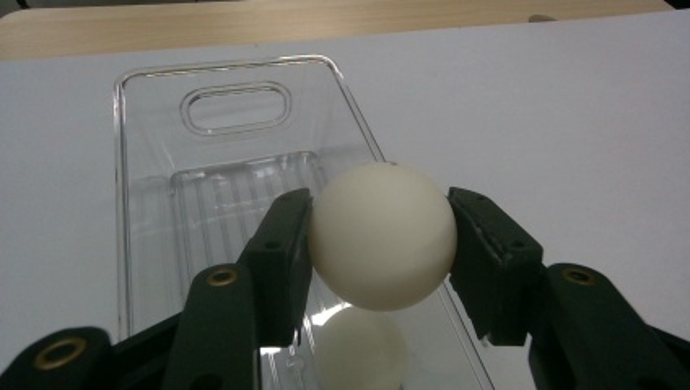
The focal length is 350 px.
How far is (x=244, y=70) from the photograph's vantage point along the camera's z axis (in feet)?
0.560

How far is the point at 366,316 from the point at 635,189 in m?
0.234

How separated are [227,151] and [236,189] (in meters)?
0.028

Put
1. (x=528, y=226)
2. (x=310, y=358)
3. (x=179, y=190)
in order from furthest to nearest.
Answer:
(x=528, y=226) > (x=179, y=190) > (x=310, y=358)

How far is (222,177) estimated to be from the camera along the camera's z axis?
0.213 meters

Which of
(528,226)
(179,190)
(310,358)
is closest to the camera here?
(310,358)

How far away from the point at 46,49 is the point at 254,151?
0.677 ft

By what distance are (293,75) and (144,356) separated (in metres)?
0.150

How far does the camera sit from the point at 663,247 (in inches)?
9.28

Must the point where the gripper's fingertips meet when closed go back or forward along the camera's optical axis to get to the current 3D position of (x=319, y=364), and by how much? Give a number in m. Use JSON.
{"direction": "forward", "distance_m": 0.053}

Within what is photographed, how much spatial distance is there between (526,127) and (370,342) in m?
0.214

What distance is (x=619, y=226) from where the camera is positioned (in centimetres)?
23.9

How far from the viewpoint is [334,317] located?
0.176 metres

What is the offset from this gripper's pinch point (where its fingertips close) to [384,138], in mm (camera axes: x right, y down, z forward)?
(18, -46, 136)

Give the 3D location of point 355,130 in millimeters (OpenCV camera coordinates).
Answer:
(8, -45, 247)

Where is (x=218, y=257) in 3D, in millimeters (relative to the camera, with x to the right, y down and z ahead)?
(-66, 34, 187)

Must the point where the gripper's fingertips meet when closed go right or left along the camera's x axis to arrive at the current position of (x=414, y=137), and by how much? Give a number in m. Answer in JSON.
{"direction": "right", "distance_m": 0.040}

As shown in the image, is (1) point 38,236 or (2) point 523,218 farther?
(2) point 523,218

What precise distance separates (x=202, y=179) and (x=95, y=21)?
21.4cm

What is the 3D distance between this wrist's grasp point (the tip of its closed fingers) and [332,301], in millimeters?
86

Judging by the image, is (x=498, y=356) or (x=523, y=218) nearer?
(x=498, y=356)

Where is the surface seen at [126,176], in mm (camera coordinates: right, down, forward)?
(-79, -7, 128)

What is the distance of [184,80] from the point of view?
16.3 centimetres

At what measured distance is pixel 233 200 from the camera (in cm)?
20.6

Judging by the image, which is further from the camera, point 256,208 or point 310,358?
point 256,208

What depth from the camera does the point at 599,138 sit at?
287 mm

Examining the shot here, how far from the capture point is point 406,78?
0.289 m
